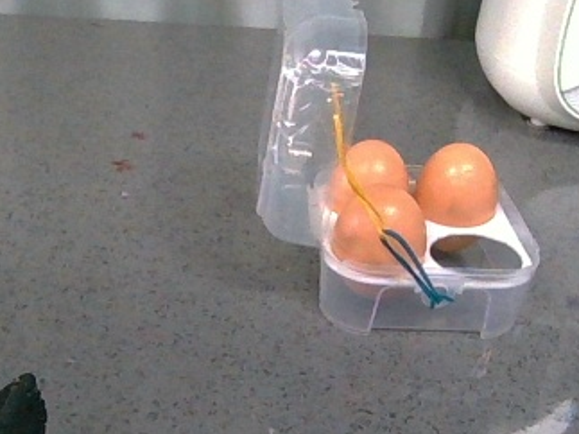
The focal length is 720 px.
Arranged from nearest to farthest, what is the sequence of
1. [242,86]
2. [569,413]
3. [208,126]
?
[569,413]
[208,126]
[242,86]

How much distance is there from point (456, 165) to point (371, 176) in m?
0.044

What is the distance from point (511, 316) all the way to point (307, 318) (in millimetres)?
95

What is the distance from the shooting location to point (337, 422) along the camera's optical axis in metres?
0.279

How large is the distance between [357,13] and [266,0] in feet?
1.629

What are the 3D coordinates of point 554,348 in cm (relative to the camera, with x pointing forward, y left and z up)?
(32.8, -12.2, -6.1)

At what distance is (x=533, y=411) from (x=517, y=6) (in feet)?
1.113

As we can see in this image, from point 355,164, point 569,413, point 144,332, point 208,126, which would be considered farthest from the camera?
point 208,126

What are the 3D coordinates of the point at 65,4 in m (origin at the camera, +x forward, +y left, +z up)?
(0.757, 0.236, 0.223)

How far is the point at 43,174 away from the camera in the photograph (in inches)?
17.49

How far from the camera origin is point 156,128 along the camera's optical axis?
20.41 inches

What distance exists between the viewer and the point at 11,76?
59.6cm

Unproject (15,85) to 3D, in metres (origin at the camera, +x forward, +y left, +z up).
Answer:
(0.579, 0.223, 0.107)

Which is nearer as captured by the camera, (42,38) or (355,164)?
(355,164)

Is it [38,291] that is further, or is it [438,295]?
[38,291]

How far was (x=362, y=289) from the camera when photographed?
31.6 cm

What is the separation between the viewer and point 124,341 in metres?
0.313

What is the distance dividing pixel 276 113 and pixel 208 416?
12.3 centimetres

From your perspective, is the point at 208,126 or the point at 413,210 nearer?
the point at 413,210

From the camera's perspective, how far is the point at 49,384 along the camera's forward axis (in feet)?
0.940

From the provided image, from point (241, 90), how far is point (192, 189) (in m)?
0.183

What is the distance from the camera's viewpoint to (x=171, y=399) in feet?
0.931

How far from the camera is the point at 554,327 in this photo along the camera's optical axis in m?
0.343
